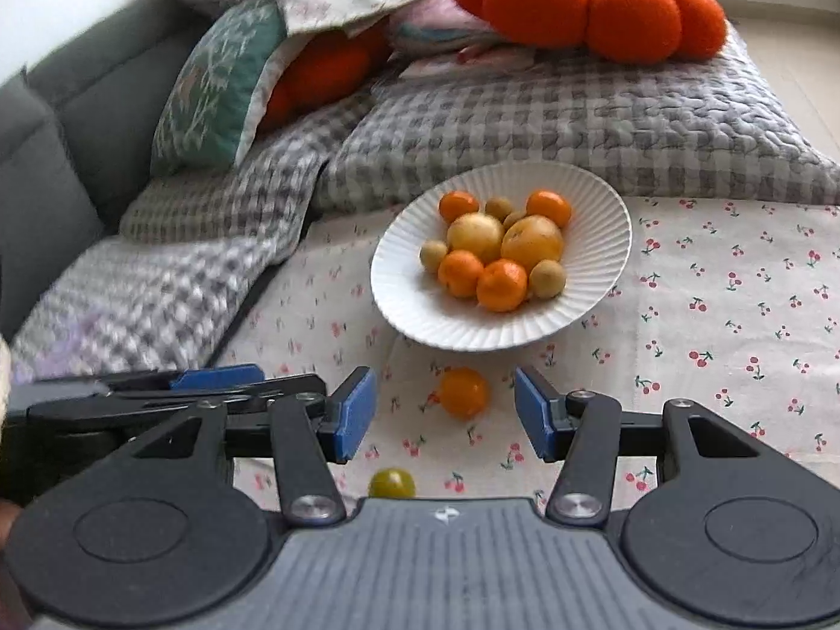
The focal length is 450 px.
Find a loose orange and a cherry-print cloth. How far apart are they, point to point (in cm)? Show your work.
Loose orange: at (464, 391), depth ≈ 28.8 cm
Cherry-print cloth: at (750, 297), depth ≈ 28.5 cm
Difference in the image plane ≈ 22.9 cm
Depth difference = 28.8 - 28.5 = 0.3 cm
Total distance = √(difference in the image plane² + depth difference²) = √(22.9² + 0.3²) = 22.9 cm
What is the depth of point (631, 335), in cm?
29.8
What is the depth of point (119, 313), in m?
0.426
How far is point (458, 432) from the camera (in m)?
0.291
